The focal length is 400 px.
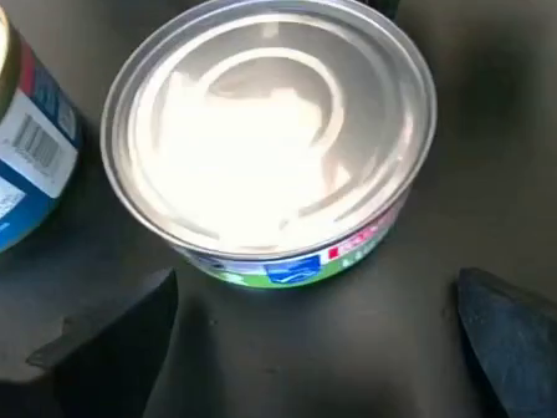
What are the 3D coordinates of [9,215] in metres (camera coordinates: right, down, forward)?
(-0.080, 0.002, 0.120)

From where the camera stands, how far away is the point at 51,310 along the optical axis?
0.388 feet

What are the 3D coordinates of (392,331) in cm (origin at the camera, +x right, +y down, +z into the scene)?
(3.0, 3.2, 10.5)

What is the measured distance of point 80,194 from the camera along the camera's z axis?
13.4cm

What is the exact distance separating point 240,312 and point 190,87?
6.1cm

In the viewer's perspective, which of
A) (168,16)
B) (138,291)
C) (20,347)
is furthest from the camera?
(168,16)

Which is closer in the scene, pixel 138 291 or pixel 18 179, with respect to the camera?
pixel 138 291

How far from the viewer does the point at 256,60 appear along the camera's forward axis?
0.101m

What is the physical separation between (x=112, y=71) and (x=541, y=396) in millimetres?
164

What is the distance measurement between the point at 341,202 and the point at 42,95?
96mm

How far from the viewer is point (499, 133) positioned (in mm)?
125

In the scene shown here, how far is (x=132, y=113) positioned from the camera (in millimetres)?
99

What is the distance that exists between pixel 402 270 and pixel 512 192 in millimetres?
41

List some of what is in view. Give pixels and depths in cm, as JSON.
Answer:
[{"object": "tin", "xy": [267, 137], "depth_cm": 9.3}]

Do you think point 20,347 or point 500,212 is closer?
point 20,347

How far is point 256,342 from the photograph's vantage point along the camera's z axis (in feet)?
0.354

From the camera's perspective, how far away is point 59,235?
0.129m

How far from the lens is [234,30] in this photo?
0.105 metres
